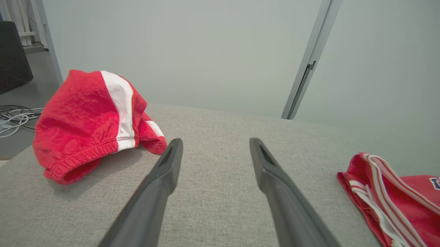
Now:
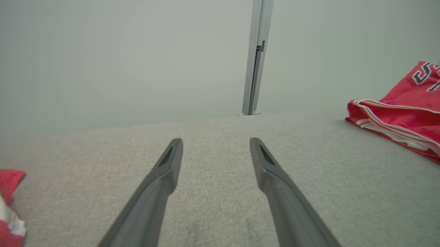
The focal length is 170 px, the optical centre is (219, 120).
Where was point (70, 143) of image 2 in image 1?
[171, 109]
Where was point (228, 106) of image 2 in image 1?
[270, 110]
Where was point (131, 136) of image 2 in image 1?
[208, 113]
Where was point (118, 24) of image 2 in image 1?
[203, 31]
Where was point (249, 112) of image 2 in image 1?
[287, 119]
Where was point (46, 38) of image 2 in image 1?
[153, 33]
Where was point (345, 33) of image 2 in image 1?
[396, 66]
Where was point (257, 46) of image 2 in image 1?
[308, 64]
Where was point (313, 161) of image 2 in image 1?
[332, 155]
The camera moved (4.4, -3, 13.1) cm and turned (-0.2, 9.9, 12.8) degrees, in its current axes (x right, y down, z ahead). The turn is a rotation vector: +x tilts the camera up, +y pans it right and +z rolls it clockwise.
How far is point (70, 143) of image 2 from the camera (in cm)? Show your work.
Same point in image 1: (171, 109)
Lens distortion: too large to triangulate
Depth ≈ 26.5 cm
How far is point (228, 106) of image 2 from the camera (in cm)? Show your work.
Same point in image 1: (270, 110)
Lens distortion: small
Corrected for the turn = (270, 110) rotated by (0.2, -9.9, -12.8) degrees = (236, 102)
Shift in x = 236 − 228 = 8 px, too small to triangulate
Depth ≈ 64.9 cm
